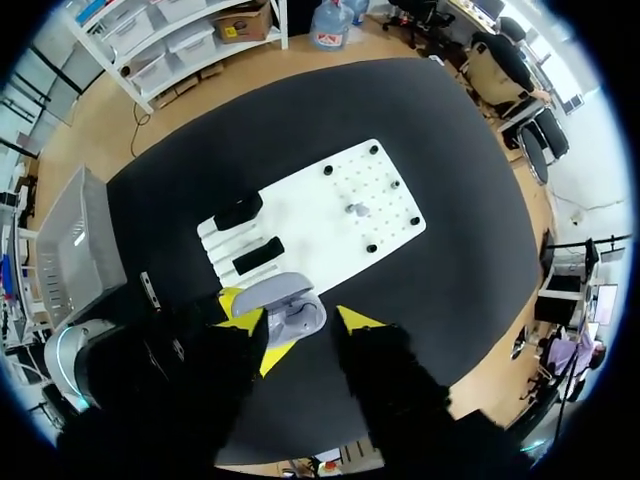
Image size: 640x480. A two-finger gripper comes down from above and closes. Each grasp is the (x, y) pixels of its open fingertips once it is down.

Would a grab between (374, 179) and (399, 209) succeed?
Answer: No

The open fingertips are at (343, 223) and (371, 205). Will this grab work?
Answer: Yes

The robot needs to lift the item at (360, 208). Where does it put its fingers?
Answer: [[351, 226], [358, 201]]

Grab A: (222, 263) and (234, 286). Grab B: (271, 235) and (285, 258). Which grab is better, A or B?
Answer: B

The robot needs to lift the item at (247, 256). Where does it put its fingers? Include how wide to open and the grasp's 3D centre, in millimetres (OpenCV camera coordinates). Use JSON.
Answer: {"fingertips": [[231, 266], [290, 246]], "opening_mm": 81, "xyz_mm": [-59, 30, 260]}

